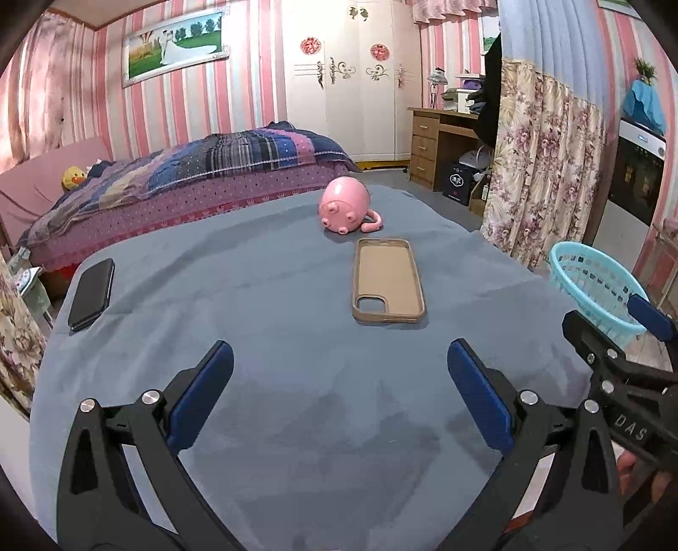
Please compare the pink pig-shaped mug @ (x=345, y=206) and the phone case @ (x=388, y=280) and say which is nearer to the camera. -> the phone case
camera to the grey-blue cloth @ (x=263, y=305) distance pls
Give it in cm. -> around 27.5 centimeters
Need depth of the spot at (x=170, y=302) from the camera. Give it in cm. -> around 27.6 centimeters
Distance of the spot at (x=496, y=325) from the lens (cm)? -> around 23.7 centimeters
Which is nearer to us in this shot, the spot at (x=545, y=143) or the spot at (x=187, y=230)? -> the spot at (x=187, y=230)
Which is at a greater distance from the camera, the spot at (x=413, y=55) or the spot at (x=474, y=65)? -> the spot at (x=413, y=55)
